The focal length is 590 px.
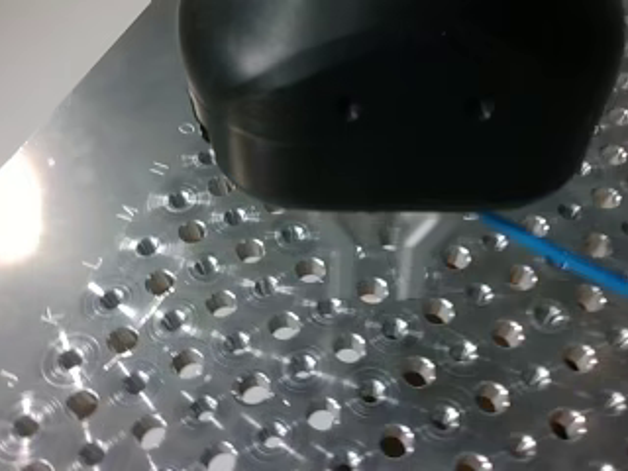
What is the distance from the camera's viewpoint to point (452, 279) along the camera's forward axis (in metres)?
0.179

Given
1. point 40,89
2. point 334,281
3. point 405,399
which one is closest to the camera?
point 405,399

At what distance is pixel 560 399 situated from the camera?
157 millimetres

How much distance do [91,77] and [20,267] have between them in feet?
0.278

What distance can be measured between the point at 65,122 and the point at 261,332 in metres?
0.112

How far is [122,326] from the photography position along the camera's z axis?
17.3 cm

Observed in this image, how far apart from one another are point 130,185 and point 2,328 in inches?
2.32

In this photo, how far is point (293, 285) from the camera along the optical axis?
0.179 meters

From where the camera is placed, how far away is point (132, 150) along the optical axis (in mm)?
211

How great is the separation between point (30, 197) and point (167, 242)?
1.99 inches

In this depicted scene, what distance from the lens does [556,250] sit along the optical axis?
0.183m

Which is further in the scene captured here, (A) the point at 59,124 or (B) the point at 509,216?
(A) the point at 59,124

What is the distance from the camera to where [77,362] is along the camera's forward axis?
6.57 inches

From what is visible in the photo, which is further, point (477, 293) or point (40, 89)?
point (40, 89)

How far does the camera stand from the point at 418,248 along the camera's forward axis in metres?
0.185

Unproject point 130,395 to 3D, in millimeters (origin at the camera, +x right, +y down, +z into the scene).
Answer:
(-49, 43, 161)

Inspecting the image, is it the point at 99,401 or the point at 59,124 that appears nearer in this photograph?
the point at 99,401

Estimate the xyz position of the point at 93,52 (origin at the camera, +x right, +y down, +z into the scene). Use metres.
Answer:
(-0.090, -0.075, 0.251)

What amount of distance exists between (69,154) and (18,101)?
49mm

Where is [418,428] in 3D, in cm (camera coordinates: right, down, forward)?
(2.7, 5.1, 15.4)

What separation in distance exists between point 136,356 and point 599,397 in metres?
0.127

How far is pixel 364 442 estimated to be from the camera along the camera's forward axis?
0.499ft

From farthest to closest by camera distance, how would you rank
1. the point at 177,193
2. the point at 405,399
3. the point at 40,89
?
the point at 40,89, the point at 177,193, the point at 405,399
